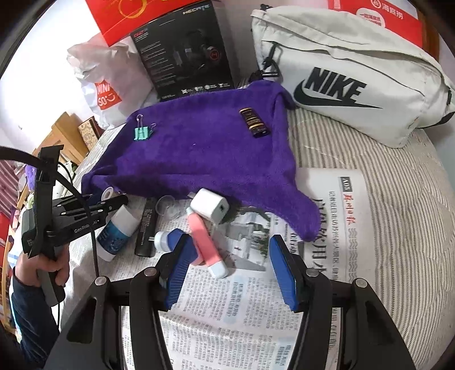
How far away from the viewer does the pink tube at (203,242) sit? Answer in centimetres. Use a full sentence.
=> Relative to the camera, the pink tube at (203,242) sits at a depth of 16.9 cm.
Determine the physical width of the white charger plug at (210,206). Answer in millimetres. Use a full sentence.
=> The width across the white charger plug at (210,206) works out to 27 mm.
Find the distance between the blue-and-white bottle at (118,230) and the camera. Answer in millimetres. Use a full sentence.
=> The blue-and-white bottle at (118,230) appears at a camera distance of 178 mm.
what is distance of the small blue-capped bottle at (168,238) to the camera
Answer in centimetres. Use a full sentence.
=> The camera sees the small blue-capped bottle at (168,238) at a depth of 16.4 cm.
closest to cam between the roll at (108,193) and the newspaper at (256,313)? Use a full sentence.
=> The nearer to the camera, of the roll at (108,193) and the newspaper at (256,313), is the newspaper.
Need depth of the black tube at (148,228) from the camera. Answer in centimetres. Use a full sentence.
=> Looking through the camera, the black tube at (148,228) is about 19.2 cm away.
